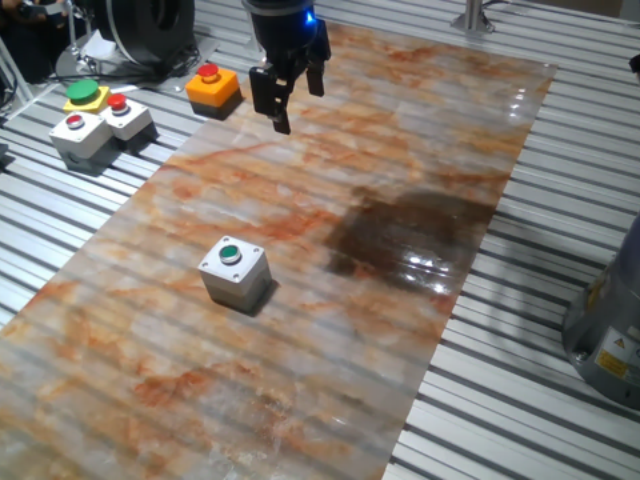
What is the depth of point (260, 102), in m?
0.76
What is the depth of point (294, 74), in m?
0.76
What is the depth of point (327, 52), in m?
0.83
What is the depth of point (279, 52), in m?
0.73
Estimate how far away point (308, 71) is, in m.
0.84
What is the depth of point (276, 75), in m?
0.77
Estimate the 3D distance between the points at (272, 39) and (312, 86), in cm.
14.2
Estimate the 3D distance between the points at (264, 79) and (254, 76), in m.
0.01
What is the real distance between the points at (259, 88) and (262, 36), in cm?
6.0
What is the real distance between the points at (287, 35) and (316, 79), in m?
0.13
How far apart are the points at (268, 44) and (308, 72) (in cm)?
11.9
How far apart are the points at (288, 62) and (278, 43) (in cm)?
3.6
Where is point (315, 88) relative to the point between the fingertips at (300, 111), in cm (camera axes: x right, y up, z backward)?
1.8, 3.5, -1.8
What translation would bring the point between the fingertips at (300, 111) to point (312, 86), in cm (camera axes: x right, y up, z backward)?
1.5, 3.9, -1.7
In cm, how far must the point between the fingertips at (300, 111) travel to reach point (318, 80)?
4.9
